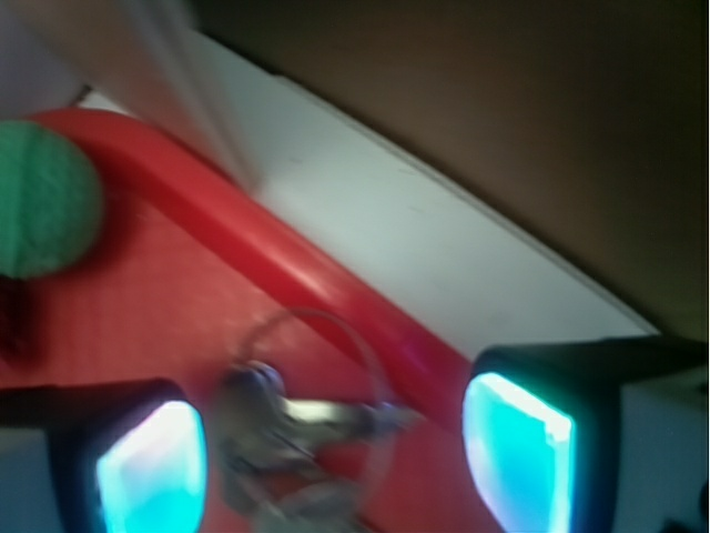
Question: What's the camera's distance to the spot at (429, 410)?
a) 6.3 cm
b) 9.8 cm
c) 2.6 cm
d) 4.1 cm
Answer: b)

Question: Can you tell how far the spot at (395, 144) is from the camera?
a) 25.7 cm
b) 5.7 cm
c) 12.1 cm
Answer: c)

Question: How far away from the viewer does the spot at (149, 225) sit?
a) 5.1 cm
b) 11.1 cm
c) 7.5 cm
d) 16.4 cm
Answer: b)

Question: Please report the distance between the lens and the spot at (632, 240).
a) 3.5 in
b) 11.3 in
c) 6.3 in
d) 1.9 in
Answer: a)

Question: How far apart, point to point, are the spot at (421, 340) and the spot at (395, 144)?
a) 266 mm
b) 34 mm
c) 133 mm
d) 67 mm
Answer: d)

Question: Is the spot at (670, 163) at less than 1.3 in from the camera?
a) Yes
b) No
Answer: b)

